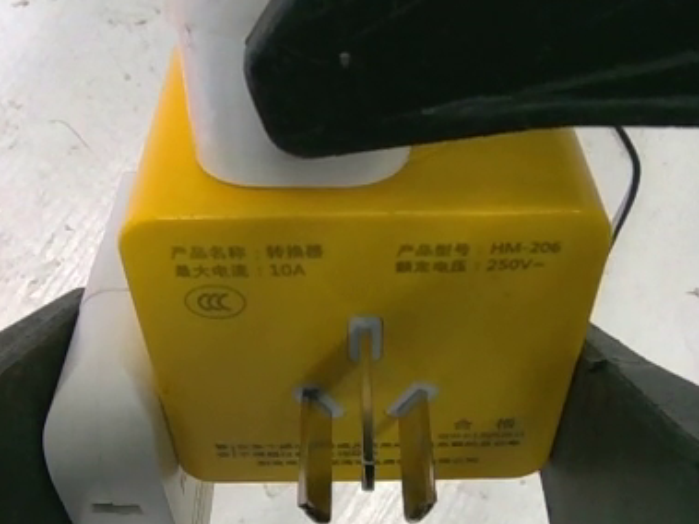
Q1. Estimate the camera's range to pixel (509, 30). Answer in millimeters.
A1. About 68 mm.

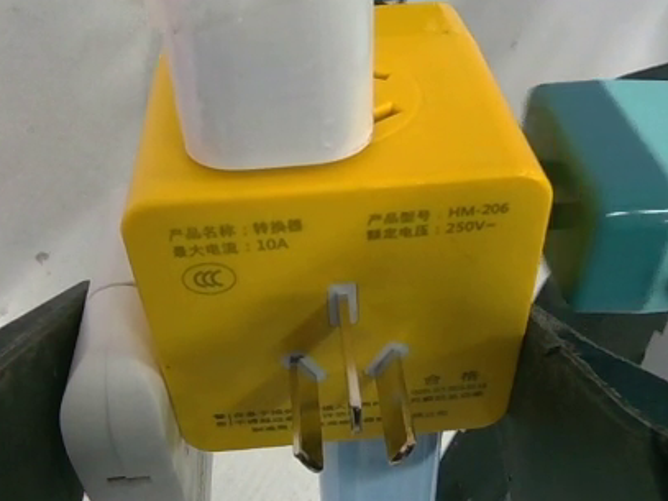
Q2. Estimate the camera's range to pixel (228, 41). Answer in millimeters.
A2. About 79 mm.

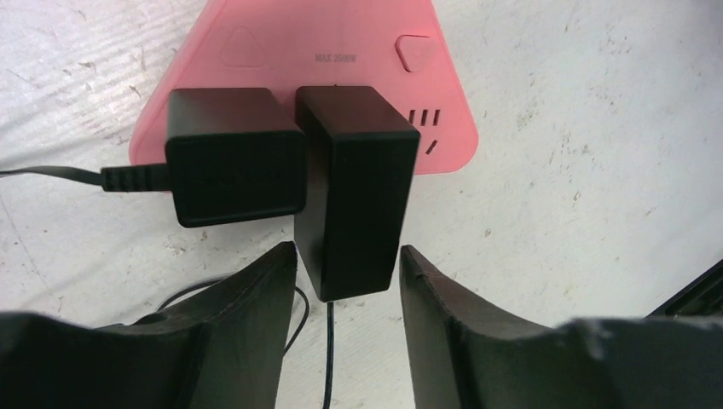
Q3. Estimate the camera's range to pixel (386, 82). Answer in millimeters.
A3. About 148 mm.

